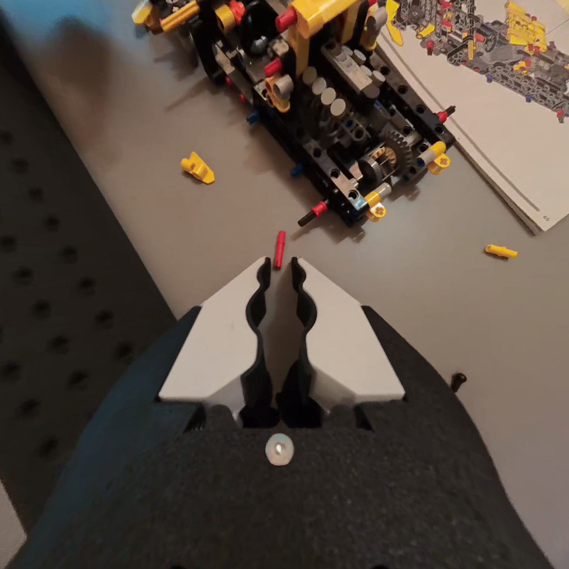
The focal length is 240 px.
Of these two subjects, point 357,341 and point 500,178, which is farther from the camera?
point 500,178

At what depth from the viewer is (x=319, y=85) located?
129 millimetres

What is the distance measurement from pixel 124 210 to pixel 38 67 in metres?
0.129

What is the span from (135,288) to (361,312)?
0.125m

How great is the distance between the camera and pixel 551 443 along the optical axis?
0.140 metres

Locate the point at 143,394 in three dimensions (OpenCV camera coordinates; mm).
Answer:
(-38, 29, 64)

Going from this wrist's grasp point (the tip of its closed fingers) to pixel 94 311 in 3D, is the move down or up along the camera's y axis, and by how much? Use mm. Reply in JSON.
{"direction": "down", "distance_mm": 30}

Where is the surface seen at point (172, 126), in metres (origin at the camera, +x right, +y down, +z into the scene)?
(-0.079, -0.111, 0.168)

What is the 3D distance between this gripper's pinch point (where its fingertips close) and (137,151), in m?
0.127

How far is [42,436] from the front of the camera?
11.7 cm

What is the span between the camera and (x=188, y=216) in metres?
0.159

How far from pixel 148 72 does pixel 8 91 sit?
8.5cm

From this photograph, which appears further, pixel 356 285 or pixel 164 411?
pixel 356 285

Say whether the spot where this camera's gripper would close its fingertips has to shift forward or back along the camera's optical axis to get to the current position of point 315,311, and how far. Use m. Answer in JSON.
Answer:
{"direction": "back", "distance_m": 0.060}

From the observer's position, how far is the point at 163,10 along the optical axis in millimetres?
177

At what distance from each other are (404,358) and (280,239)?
0.101 m

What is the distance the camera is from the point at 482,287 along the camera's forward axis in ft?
0.500

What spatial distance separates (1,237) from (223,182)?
0.415 ft

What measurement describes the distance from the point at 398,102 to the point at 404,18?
89 mm

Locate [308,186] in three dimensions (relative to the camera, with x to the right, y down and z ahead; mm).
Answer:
(16, -66, 162)

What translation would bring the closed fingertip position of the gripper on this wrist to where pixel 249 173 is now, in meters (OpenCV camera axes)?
(-0.023, -0.061, 0.011)

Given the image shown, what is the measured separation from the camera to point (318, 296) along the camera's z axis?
100 millimetres

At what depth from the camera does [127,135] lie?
0.167 meters

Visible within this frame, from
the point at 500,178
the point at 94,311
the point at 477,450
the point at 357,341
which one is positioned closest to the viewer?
the point at 477,450

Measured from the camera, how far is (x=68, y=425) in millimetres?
118

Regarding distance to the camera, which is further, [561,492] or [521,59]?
[521,59]

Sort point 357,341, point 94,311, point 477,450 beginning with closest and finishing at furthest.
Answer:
point 477,450 → point 357,341 → point 94,311
